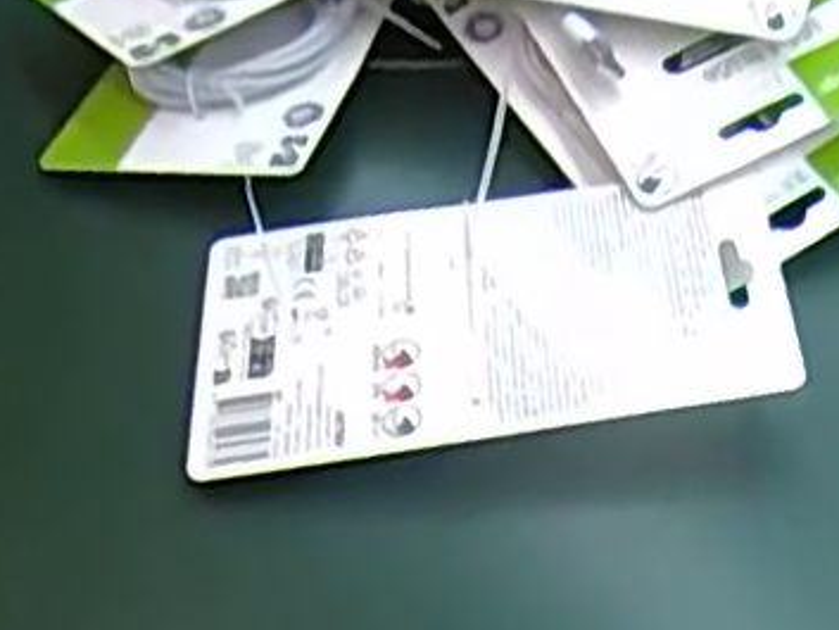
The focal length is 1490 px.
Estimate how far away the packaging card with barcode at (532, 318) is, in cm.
46.2
